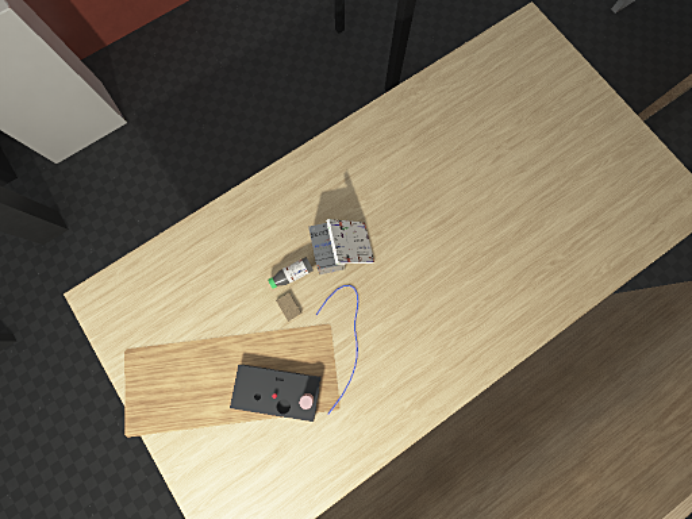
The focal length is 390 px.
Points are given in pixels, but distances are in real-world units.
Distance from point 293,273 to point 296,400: 32.0 centimetres
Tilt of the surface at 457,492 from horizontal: 90 deg
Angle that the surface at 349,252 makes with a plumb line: 45 deg
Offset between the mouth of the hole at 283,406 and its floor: 1.6 centimetres
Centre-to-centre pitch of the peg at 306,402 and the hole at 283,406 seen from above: 6.2 centimetres
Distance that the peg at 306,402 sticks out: 4.1 centimetres
